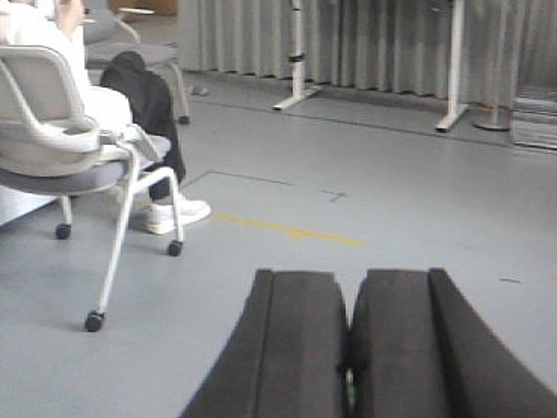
The spot at (x=98, y=361) appears at a camera distance of 2.0 m.
The spot at (x=98, y=361) and the spot at (x=56, y=417) are 0.2 m apart.
Checking the spot at (x=302, y=58) against the spot at (x=186, y=240), the farther from the camera turns out to be the spot at (x=302, y=58).
From the lens, the spot at (x=382, y=221) is about 2.9 m away.
Going straight from the spot at (x=382, y=221) to the spot at (x=462, y=47) covers 2.1 m.
